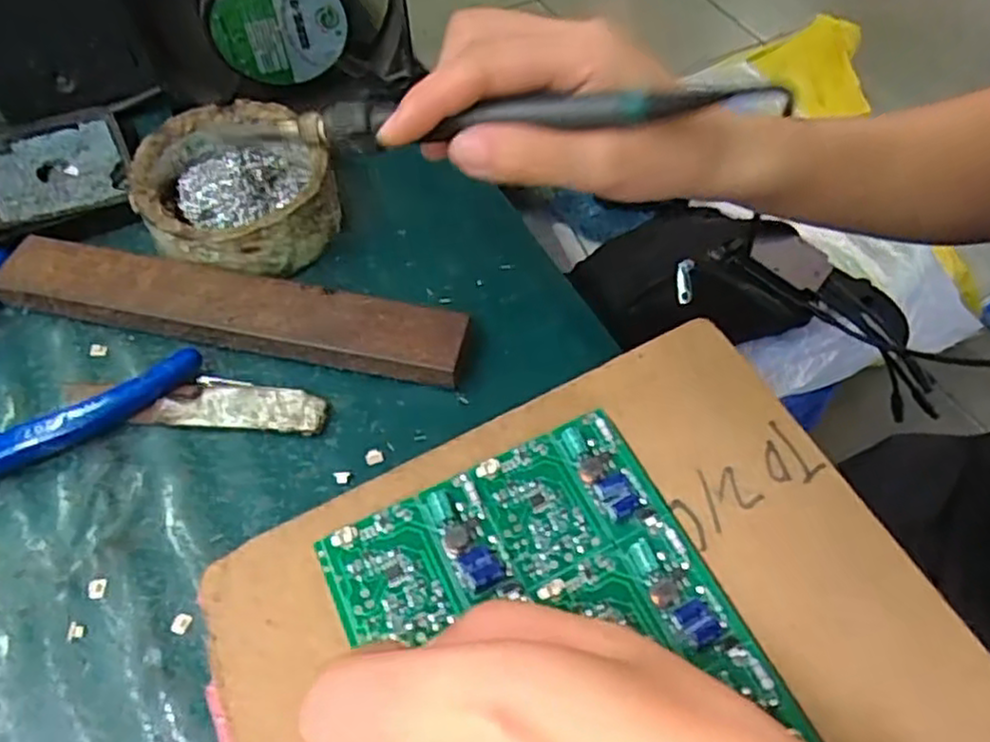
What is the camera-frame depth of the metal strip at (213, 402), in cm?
29.1
